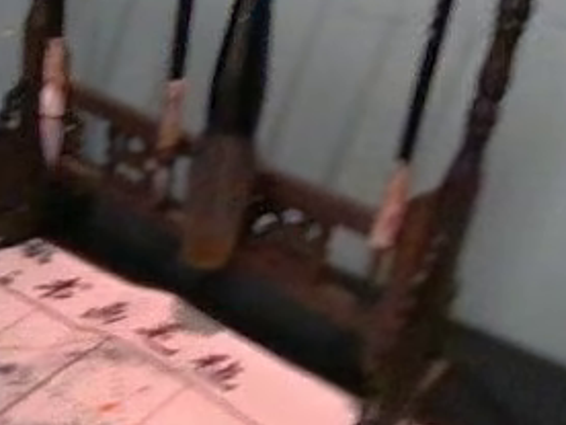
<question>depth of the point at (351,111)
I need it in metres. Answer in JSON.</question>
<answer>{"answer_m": 0.482}</answer>
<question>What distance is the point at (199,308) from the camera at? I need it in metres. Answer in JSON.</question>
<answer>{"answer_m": 0.444}</answer>
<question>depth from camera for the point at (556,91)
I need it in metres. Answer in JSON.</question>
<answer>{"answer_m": 0.420}</answer>
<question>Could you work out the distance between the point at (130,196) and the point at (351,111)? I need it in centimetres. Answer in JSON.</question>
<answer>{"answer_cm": 14.2}</answer>
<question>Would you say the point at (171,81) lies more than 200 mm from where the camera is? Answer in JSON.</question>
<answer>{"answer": true}</answer>
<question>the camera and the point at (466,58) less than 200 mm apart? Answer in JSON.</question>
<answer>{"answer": false}</answer>
